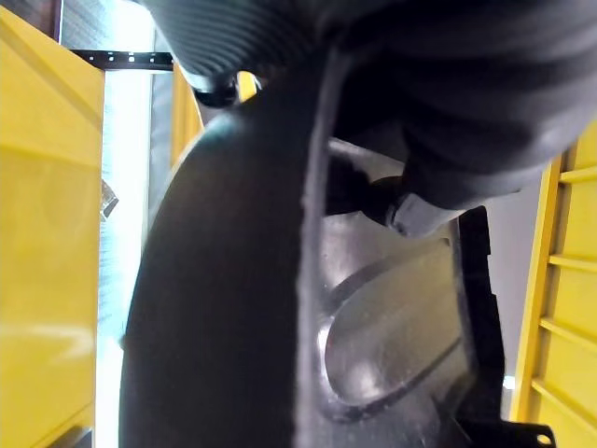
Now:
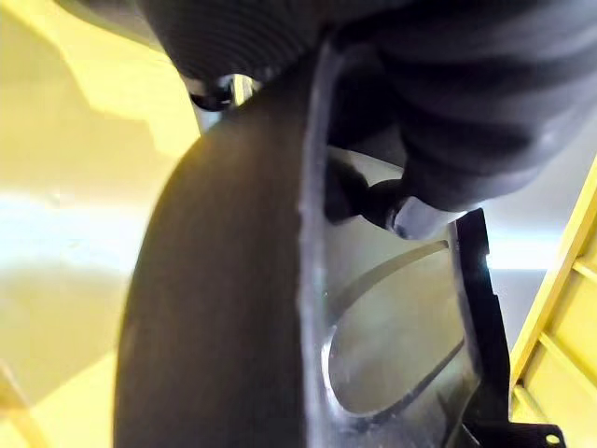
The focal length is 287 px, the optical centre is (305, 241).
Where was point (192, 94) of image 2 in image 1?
on the gripper
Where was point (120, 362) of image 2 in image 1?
on the gripper
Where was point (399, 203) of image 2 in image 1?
on the gripper
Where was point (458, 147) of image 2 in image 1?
on the gripper
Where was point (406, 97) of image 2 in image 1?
on the gripper
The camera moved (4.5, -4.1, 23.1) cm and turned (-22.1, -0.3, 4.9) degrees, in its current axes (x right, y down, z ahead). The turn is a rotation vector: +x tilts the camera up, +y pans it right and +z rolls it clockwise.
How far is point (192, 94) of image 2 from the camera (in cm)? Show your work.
In image 1: it moves with the camera, so can't triangulate
Depth by eye ~ 10.6 cm
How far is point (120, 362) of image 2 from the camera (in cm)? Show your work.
In image 1: it moves with the camera, so can't triangulate
Depth by eye ~ 6.2 cm
